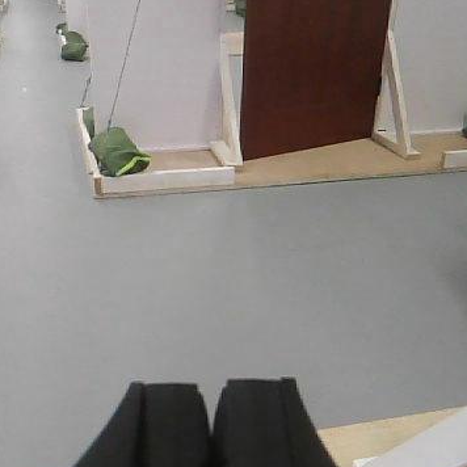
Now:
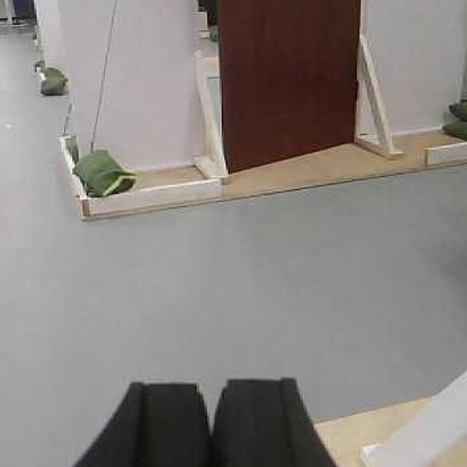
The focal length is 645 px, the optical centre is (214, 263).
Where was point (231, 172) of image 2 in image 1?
[246, 159]
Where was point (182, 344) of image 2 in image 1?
[185, 337]
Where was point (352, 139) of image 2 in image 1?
[370, 135]
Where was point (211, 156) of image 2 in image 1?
[227, 141]
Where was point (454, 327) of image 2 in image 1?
[455, 342]
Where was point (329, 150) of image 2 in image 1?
[346, 144]
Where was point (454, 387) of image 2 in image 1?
[449, 422]
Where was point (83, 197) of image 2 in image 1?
[96, 175]
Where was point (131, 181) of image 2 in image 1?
[146, 163]
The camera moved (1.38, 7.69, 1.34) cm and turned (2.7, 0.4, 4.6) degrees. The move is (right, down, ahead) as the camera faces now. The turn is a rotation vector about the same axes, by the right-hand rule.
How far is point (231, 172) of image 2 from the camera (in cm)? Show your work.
Same point in image 1: (246, 159)
Lens distortion: small
Corrected for the turn = (246, 159) rotated by (-2.7, -0.4, -4.6) degrees = (234, 188)
Disparity in y = 188 - 172 = 16 px
Pixels from centre = 188 - 263 = -75 px
Depth = (focal length * move down - pixels from centre * move ahead) / disparity = (645 * 7.69 - (-75) * 1.34) / 16 = (4960.05 - (-100.5)) / 16 = 5060.55 / 16 = 316.3 cm
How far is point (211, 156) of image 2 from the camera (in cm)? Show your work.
Same point in image 1: (227, 141)
Lens distortion: small
Corrected for the turn = (227, 141) rotated by (-2.7, -0.4, -4.6) degrees = (214, 172)
Disparity in y = 172 - 156 = 16 px
Pixels from centre = 172 - 263 = -91 px
Depth = (focal length * move down - pixels from centre * move ahead) / disparity = (645 * 7.69 - (-91) * 1.34) / 16 = (4960.05 - (-121.94)) / 16 = 5081.99 / 16 = 317.6 cm
